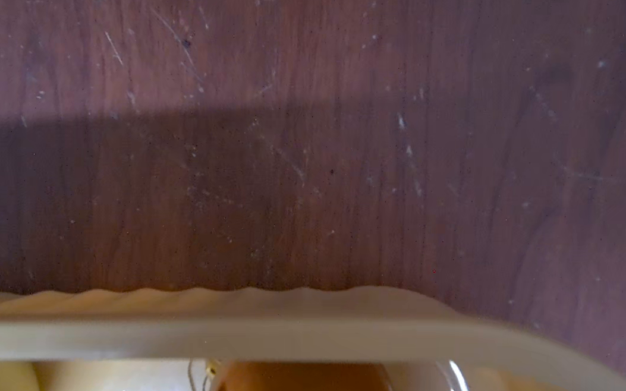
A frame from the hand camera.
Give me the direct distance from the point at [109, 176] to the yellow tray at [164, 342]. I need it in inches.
Estimated: 3.1 in.
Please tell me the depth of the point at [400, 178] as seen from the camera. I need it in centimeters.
12.1 cm.
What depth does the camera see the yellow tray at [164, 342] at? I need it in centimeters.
Maybe 5.9 cm.
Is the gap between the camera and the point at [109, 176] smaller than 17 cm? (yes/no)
yes
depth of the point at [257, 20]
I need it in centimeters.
About 12.0 cm from the camera.
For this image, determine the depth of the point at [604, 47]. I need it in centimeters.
Estimated at 11.9 cm.
